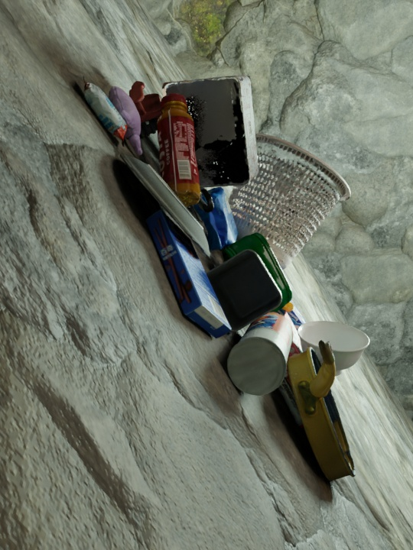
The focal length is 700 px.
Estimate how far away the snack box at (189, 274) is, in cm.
87.3
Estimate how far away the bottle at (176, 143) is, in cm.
106.2
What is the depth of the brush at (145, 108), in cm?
116.1
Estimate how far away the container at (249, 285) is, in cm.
100.1
